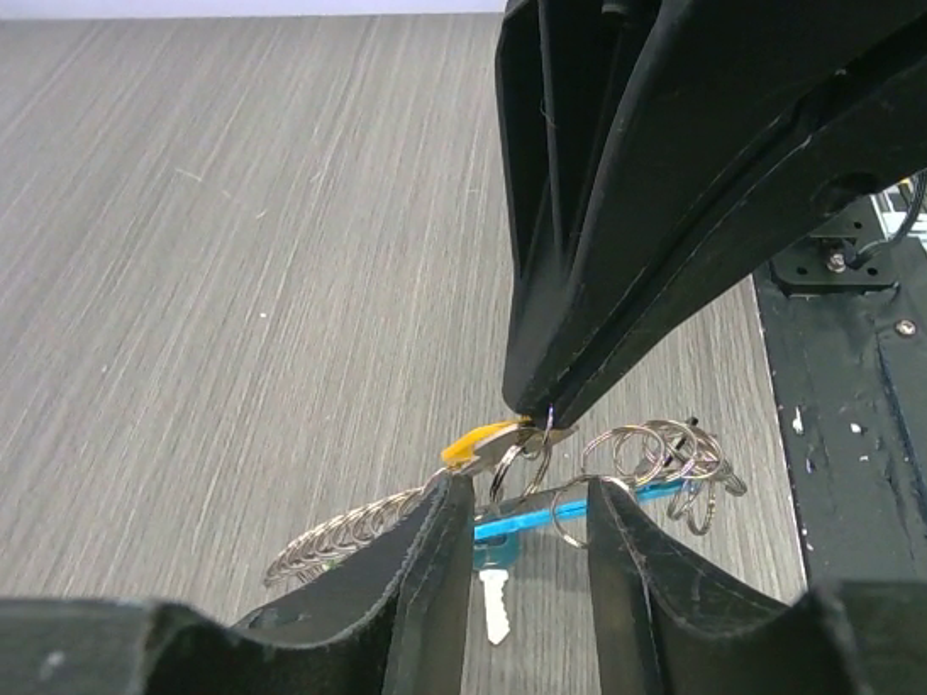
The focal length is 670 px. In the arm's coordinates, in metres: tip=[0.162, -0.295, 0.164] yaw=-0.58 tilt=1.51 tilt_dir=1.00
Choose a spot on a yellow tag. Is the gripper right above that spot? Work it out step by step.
Yellow tag: pixel (468, 441)
Where the gripper would land: (560, 672)
Offset right in the picture ~ -0.015 m
Offset up in the picture ~ 0.013 m
Picture right, in the arm's axes = (cos(yaw), sin(yaw)) = (cos(-0.58), sin(-0.58)) = (0.836, -0.548)
Picture up, in the arm's axes = (-sin(yaw), cos(yaw)) = (0.548, 0.836)
Move = offset right * picture right + offset up * picture up = -0.015 * (0.836, -0.548) + 0.013 * (0.548, 0.836) = (-0.005, 0.019) m
Target = tip + move = (0.162, -0.295) + (-0.005, 0.019) = (0.157, -0.276) m
Distance to move = sqrt((-0.005)**2 + 0.019**2) = 0.01965 m
Lined up (within 0.02 m)? 0.01965 < 0.02, so yes
